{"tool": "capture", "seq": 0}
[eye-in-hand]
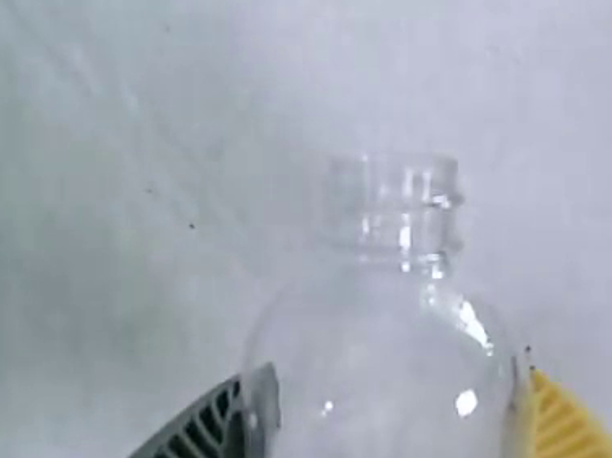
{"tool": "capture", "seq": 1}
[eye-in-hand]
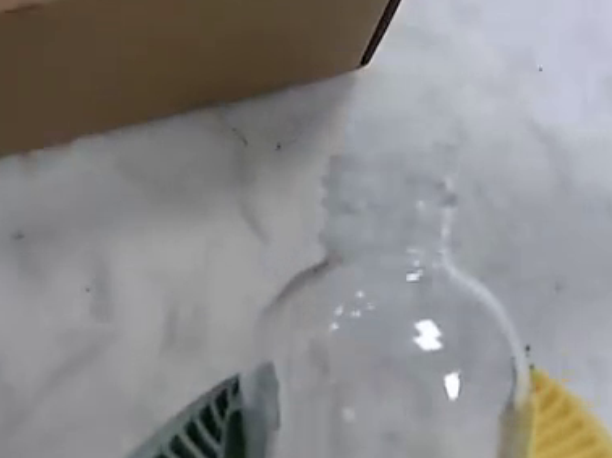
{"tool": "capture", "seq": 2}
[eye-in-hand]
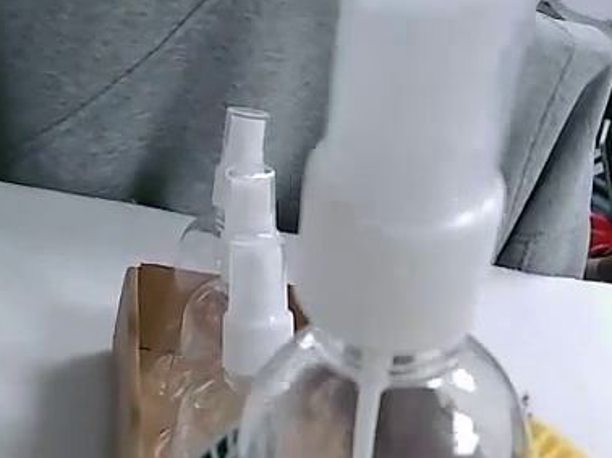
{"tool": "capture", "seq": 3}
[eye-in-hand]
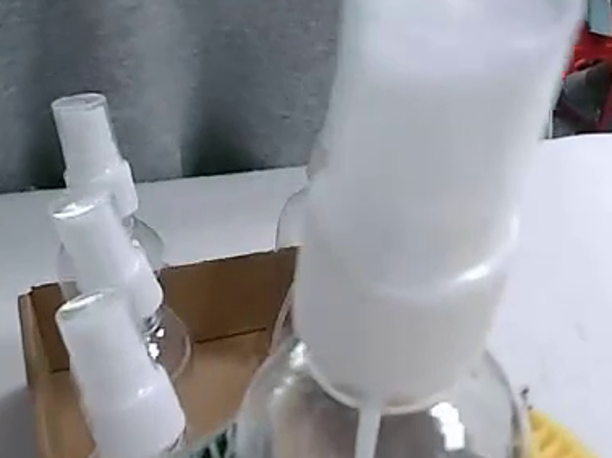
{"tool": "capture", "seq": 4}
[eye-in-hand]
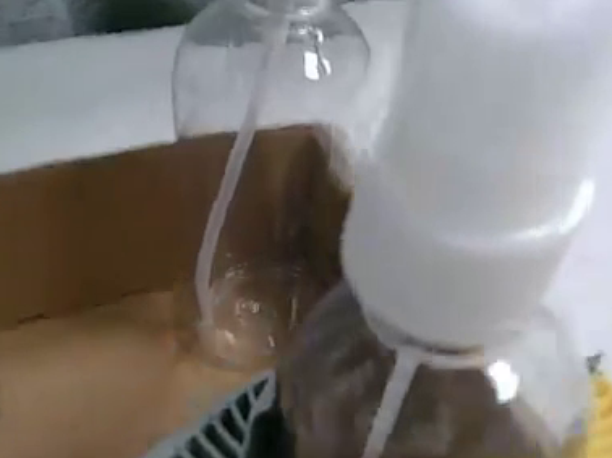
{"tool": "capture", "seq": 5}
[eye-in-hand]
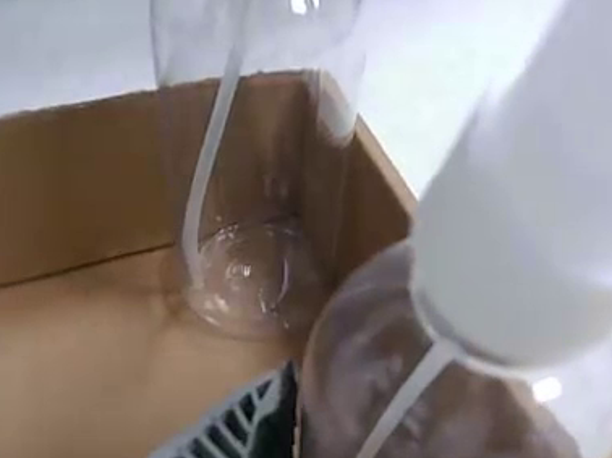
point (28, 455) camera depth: 20.7 centimetres
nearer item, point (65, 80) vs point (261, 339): point (261, 339)
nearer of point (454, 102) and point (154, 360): point (154, 360)
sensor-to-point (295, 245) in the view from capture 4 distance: 24.7 centimetres
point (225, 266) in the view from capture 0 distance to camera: 17.1 centimetres
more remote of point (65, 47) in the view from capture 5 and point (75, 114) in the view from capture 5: point (65, 47) in the view from capture 5
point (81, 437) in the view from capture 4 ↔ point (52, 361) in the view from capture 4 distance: 3.0 centimetres
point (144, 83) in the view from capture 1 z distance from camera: 17.3 centimetres
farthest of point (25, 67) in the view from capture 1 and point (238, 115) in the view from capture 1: point (238, 115) in the view from capture 1
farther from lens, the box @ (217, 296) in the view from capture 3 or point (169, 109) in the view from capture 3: point (169, 109) in the view from capture 3
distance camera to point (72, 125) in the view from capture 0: 17.0 centimetres
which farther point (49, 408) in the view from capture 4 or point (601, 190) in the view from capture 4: point (601, 190) in the view from capture 4
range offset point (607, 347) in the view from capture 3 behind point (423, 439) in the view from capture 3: 29.3 centimetres
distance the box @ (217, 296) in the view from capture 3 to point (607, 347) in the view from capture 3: 20.7 centimetres
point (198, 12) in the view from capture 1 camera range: 15.3 centimetres
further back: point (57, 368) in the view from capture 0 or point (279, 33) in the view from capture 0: point (279, 33) in the view from capture 0
